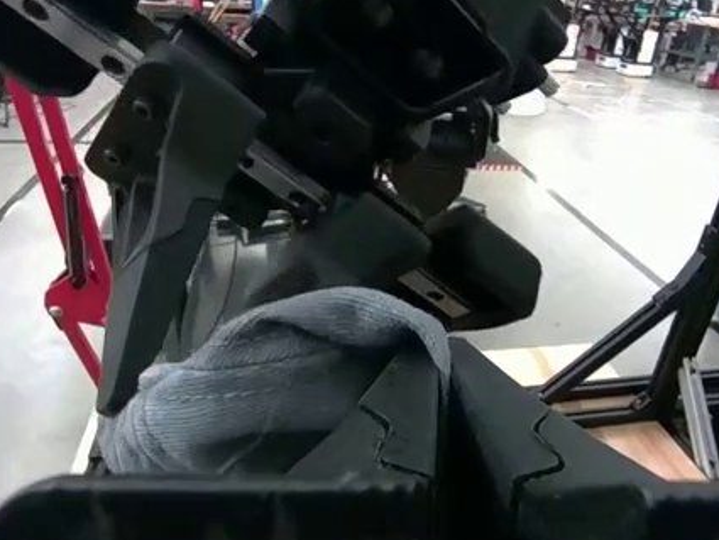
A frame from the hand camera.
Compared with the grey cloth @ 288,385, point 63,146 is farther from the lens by 28.0 centimeters.
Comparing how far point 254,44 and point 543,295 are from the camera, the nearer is point 254,44.
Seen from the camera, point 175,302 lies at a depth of 12.8 centimeters.
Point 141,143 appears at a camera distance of 14.9 centimeters.
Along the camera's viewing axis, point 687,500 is 3.3 centimeters out.
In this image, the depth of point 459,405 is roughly 8.4 centimeters.
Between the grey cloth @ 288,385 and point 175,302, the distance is 4.4 centimeters.
